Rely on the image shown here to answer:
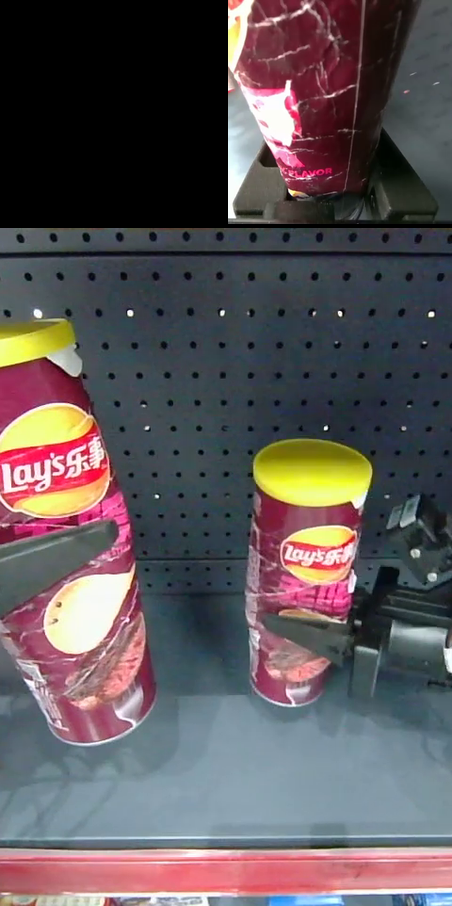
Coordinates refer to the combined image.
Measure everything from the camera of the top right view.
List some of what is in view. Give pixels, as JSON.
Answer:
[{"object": "upright chip can", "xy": [322, 93]}]

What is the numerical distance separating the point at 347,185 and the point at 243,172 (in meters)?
0.222

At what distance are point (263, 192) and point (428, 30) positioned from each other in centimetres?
23.7

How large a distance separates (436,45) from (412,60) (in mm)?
37

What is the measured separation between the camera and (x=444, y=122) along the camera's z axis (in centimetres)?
25.3

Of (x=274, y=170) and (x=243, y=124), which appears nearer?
(x=274, y=170)

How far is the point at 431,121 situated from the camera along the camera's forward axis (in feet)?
0.879

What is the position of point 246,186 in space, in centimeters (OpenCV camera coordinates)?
(-3.7, 2.9, 7.5)

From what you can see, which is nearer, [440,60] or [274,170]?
[274,170]

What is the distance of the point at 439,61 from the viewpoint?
9.34 inches

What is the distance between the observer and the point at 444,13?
217mm

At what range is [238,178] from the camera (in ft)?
0.802

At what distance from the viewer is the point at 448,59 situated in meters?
0.228

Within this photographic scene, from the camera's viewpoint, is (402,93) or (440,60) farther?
(402,93)

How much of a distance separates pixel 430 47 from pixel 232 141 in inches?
11.32

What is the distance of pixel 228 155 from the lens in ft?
0.877

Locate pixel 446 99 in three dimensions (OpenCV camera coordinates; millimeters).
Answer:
(114, -13, 242)

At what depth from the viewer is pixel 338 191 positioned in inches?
3.16
